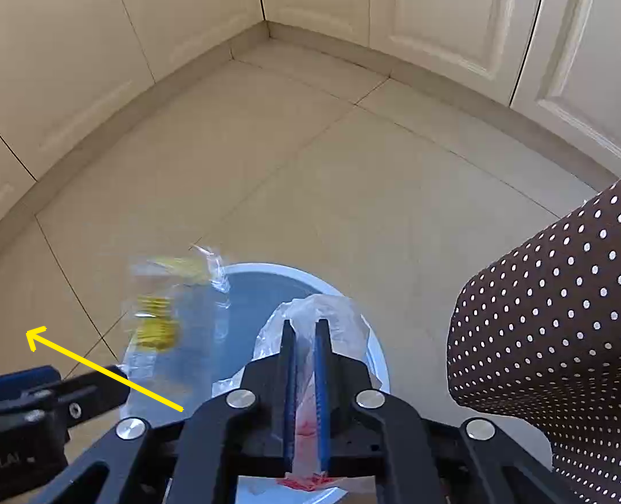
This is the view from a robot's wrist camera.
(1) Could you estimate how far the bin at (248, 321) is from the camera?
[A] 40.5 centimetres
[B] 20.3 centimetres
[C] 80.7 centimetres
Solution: A
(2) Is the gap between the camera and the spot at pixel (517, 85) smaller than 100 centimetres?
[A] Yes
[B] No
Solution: A
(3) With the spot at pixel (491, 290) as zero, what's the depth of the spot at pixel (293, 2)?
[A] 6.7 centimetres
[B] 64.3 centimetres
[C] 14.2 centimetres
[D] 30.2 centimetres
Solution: B
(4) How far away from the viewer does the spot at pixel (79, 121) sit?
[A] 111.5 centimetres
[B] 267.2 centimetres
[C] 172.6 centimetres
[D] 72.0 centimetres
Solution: D
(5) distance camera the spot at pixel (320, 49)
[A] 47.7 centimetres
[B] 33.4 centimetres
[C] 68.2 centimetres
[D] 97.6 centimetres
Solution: D
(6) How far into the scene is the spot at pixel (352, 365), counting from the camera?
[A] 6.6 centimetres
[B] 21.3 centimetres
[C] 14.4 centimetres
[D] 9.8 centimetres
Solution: D
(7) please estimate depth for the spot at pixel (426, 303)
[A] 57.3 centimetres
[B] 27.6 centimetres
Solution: A
